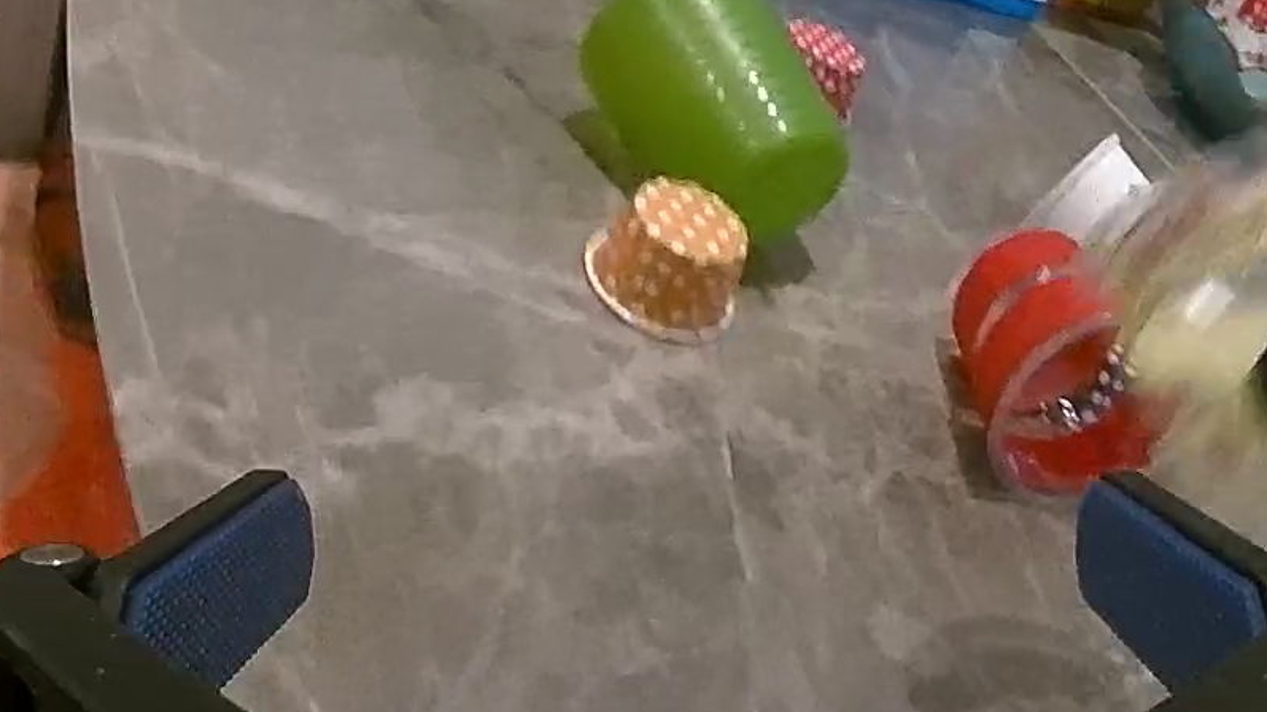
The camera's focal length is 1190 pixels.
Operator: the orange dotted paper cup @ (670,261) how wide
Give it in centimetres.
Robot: 5 centimetres.
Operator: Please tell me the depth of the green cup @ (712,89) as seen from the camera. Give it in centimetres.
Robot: 38 centimetres.
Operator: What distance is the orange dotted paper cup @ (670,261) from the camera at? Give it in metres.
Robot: 0.34 metres.
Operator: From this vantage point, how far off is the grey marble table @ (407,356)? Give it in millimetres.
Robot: 303 millimetres.
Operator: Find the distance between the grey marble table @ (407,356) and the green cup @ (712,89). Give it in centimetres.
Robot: 14 centimetres.
